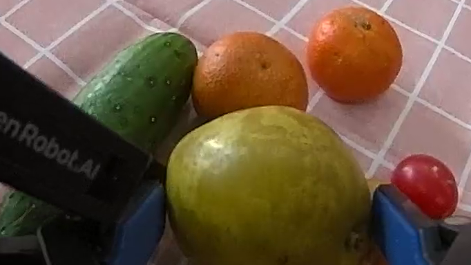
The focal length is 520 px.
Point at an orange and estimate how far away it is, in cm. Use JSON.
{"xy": [242, 71], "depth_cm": 19.0}
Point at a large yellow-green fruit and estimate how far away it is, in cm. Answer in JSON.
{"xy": [268, 199], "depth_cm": 11.8}
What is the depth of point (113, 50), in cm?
23.5
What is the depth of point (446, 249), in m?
0.091
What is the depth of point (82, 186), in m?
0.108
